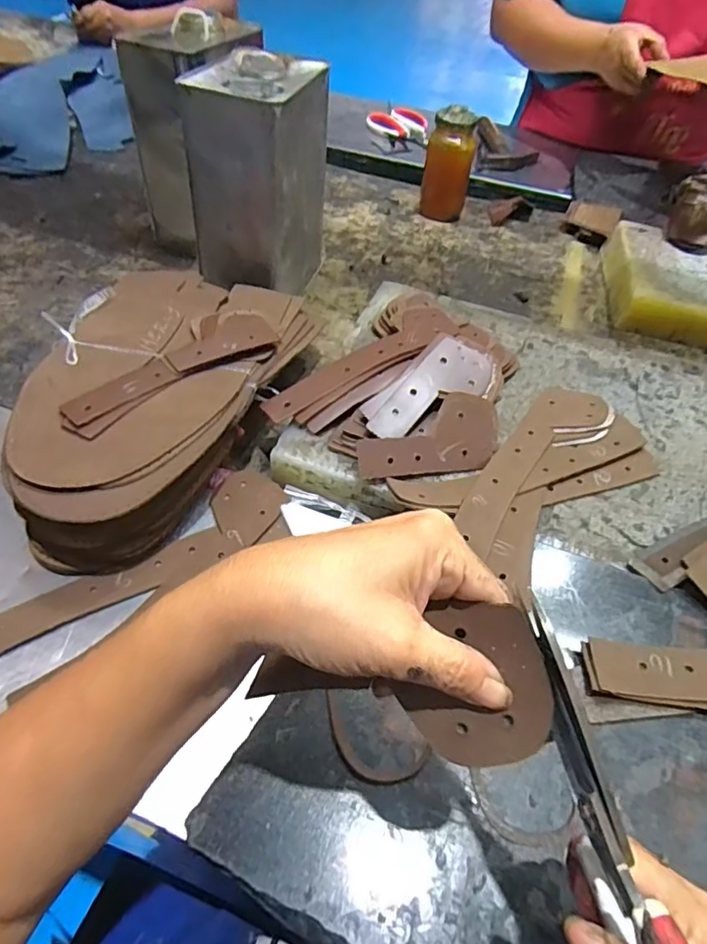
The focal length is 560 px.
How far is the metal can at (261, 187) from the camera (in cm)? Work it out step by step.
Edge pixels: (250, 48), (250, 285)
True size: about 26.5 cm
Size in the image = 285 - 48 = 237 px
Depth = focal length * true size / size in the image = 560 * 26.5 / 237 = 62.6 cm
